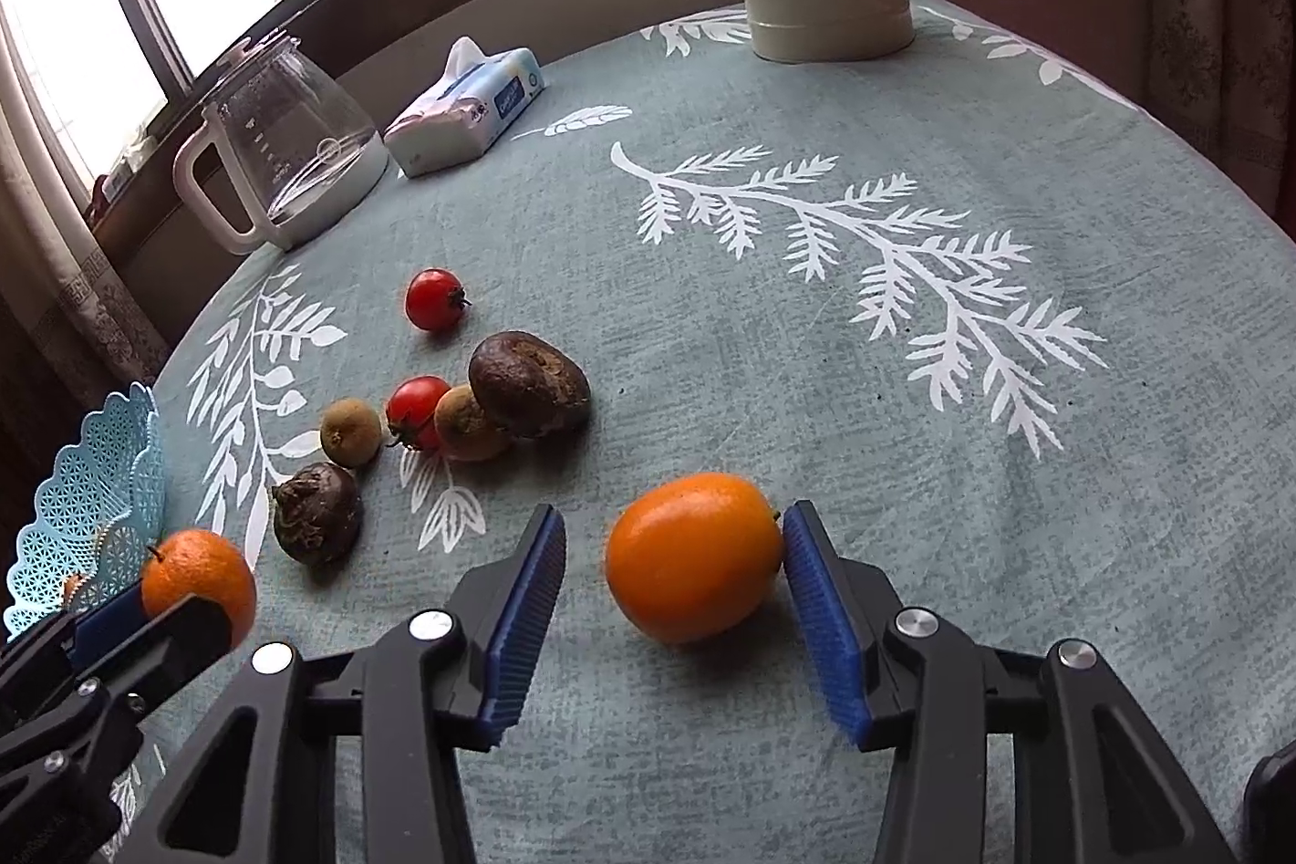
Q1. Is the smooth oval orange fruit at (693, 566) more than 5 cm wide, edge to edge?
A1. No.

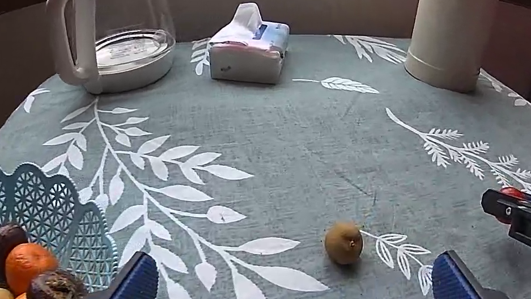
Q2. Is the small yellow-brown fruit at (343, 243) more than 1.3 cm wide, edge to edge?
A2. Yes.

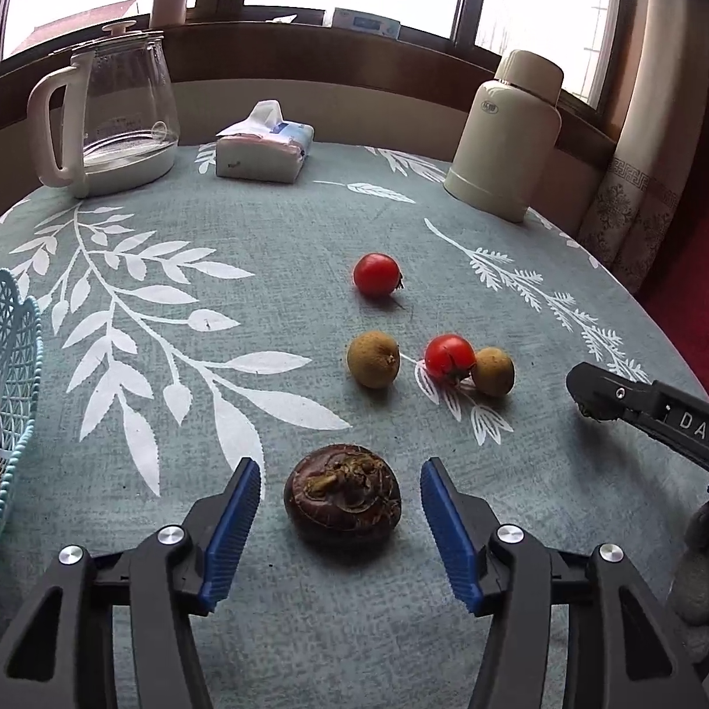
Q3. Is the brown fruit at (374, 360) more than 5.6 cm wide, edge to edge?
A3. No.

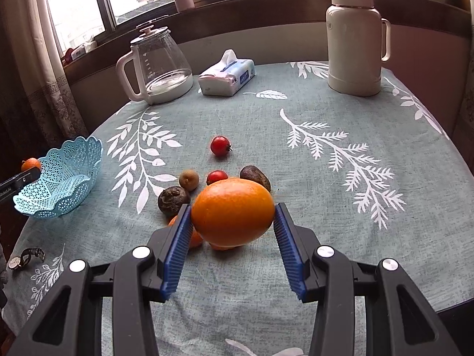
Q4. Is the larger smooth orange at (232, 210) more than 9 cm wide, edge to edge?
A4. No.

